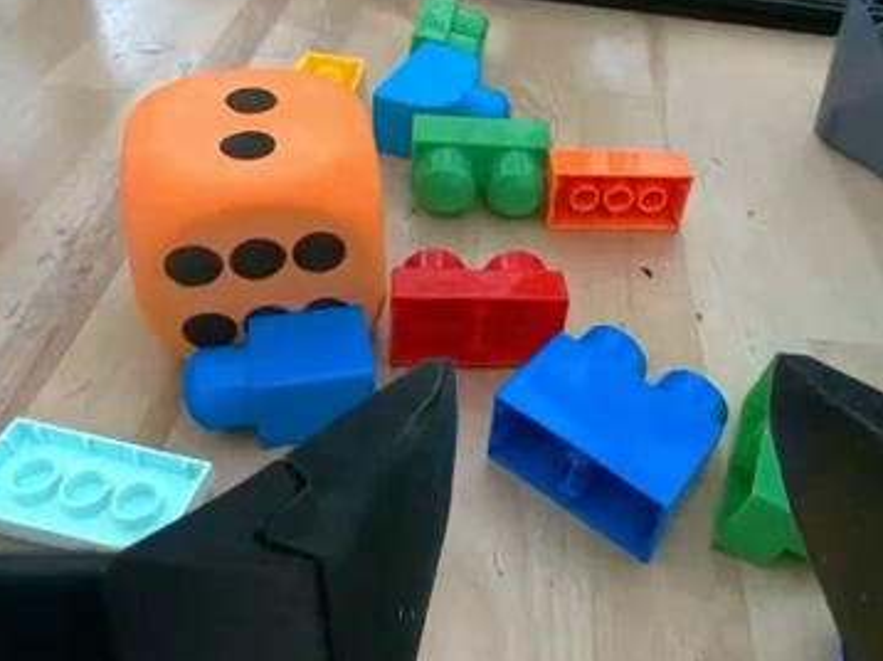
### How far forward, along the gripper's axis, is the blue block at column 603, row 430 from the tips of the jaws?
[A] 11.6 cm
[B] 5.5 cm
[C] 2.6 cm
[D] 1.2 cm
A

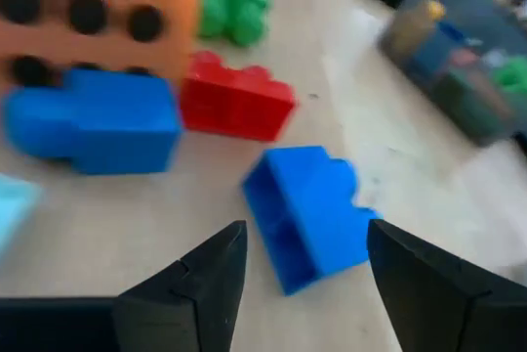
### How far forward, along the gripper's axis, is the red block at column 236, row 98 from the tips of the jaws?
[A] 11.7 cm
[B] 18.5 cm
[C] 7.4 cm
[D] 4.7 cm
C

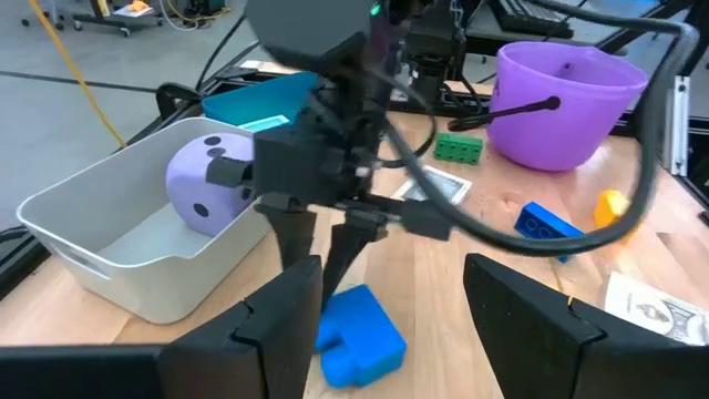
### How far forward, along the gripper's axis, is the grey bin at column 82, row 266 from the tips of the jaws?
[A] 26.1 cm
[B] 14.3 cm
B

